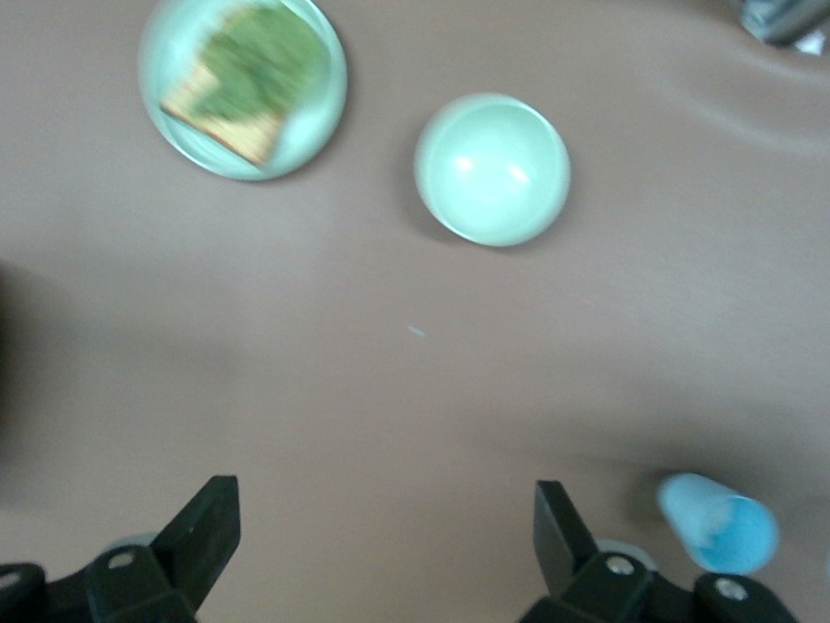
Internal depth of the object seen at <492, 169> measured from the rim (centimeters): 3.2
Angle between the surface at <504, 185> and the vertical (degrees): 86
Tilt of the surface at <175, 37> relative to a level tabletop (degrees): 16
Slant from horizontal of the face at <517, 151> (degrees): 25
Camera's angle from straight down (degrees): 4
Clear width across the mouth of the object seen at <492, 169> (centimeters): 13.2
